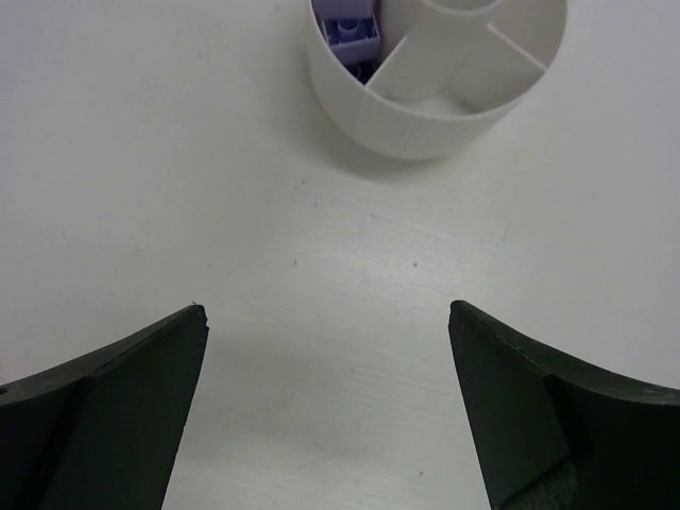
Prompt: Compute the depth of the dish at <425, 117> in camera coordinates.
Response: about 8.7 in

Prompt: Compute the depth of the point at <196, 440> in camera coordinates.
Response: about 11.1 in

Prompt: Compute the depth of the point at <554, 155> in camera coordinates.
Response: about 12.9 in

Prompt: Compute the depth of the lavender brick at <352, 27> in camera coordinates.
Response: about 9.6 in

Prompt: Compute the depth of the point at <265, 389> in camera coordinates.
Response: about 11.4 in

